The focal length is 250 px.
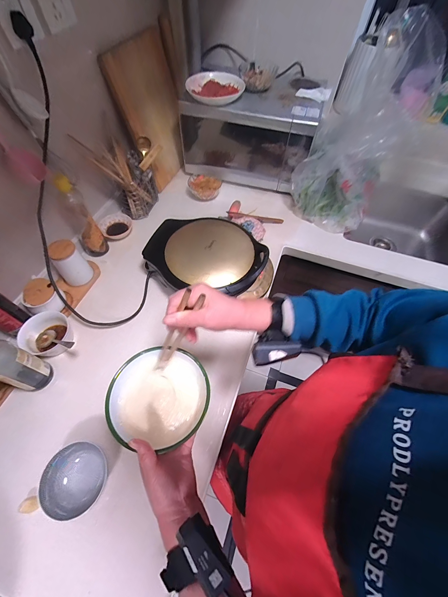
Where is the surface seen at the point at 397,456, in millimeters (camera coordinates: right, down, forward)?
(119, 109, 173)

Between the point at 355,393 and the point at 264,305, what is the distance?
6.45 inches

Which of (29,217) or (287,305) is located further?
(29,217)

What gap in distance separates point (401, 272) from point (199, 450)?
795mm

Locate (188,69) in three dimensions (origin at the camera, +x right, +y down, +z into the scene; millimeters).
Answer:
(-127, -810, 893)

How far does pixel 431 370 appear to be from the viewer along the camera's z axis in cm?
19.8

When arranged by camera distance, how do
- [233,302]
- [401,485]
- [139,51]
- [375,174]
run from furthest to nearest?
[375,174] > [139,51] > [233,302] > [401,485]

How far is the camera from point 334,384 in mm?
261

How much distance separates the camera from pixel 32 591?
42.5cm

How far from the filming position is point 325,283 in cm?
102.5

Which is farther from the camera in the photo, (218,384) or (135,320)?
(135,320)

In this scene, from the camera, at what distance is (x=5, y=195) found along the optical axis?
565 millimetres

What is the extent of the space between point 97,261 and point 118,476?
57.6 cm

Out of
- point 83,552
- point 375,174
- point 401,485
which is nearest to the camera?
point 401,485

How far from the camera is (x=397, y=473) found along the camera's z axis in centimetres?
17.0

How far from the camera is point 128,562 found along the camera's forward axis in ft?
1.50

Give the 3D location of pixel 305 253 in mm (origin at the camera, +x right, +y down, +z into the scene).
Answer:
(272, -152, 845)

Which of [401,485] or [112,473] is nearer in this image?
[401,485]

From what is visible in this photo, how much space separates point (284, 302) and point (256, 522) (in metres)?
0.24

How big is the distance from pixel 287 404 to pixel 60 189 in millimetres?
693

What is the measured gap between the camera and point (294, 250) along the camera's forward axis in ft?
2.80

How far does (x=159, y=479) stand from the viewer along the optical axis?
1.114 feet

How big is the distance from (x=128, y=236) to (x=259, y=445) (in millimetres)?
740
